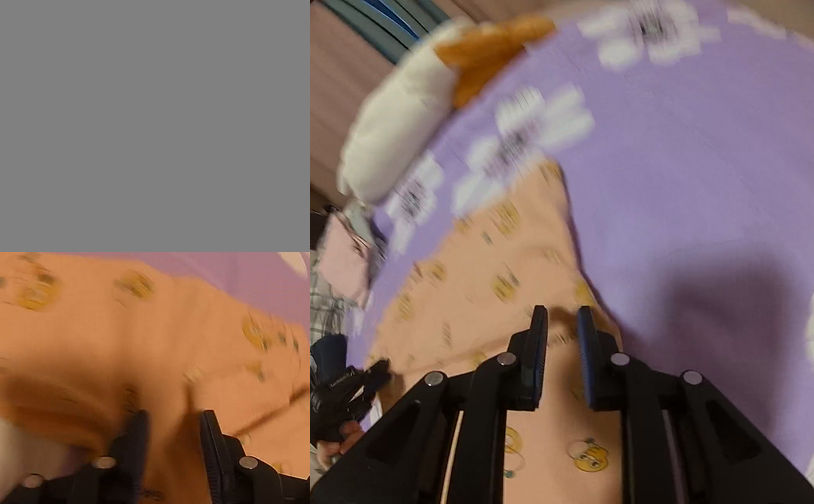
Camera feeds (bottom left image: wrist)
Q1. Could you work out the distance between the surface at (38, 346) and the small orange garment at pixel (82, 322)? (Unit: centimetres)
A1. Approximately 2.7 cm.

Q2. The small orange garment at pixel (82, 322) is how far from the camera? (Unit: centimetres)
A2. Approximately 12.4 cm.

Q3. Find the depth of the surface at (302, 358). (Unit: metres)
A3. Approximately 0.177 m.

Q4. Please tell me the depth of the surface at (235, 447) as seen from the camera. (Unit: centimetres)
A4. Approximately 9.4 cm.

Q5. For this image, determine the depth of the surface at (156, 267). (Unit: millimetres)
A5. Approximately 165 mm.

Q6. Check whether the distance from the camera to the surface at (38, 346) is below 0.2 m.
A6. Yes.

